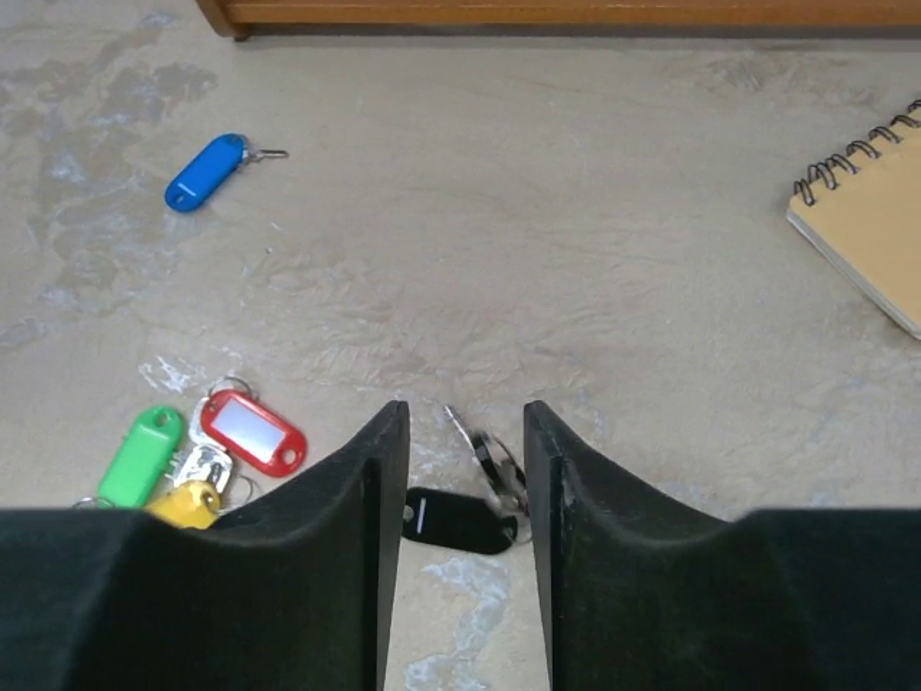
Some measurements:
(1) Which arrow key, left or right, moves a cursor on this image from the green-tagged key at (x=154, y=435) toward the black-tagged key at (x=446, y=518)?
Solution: right
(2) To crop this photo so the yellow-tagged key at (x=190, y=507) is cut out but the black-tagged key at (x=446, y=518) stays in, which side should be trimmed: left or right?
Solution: left
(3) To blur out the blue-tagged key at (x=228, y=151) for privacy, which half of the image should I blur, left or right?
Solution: left
